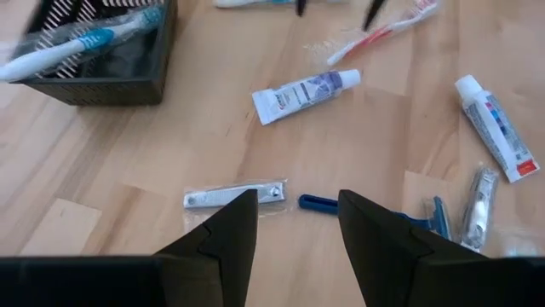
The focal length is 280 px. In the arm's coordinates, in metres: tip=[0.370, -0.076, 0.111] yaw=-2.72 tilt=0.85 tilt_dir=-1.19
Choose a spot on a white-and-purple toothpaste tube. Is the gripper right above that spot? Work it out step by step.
White-and-purple toothpaste tube: at (483, 110)
Going straight down, the gripper lands at: (282, 253)
Gap right in the picture: about 0.179 m
Gap up in the picture: about 0.118 m
Picture right, in the arm's axes = (cos(yaw), sin(yaw)) = (cos(-2.72), sin(-2.72)) = (-0.912, -0.409)
Picture up, in the arm's axes = (-sin(yaw), cos(yaw)) = (0.409, -0.912)
Move = gap right * picture right + gap up * picture up = 0.179 * (-0.912, -0.409) + 0.118 * (0.409, -0.912) = (-0.115, -0.181) m
Target = tip + move = (0.370, -0.076) + (-0.115, -0.181) = (0.255, -0.257) m
Distance to move = sqrt((-0.115)^2 + (-0.181)^2) = 0.214 m
Lined up (within 0.02 m)? 0.214 >= 0.02, so no
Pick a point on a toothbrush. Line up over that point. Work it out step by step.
Toothbrush: at (29, 64)
Going straight down, the gripper lands at: (282, 253)
Gap right in the picture: about -0.191 m
Gap up in the picture: about 0.121 m
Picture right, in the arm's axes = (cos(yaw), sin(yaw)) = (cos(-2.72), sin(-2.72)) = (-0.912, -0.409)
Picture up, in the arm's axes = (-sin(yaw), cos(yaw)) = (0.409, -0.912)
Move = gap right * picture right + gap up * picture up = -0.191 * (-0.912, -0.409) + 0.121 * (0.409, -0.912) = (0.224, -0.032) m
Target = tip + move = (0.370, -0.076) + (0.224, -0.032) = (0.594, -0.108) m
Distance to move = sqrt(0.224^2 + (-0.032)^2) = 0.226 m
Lined up before moving (within 0.02 m)? 0.226 >= 0.02, so no
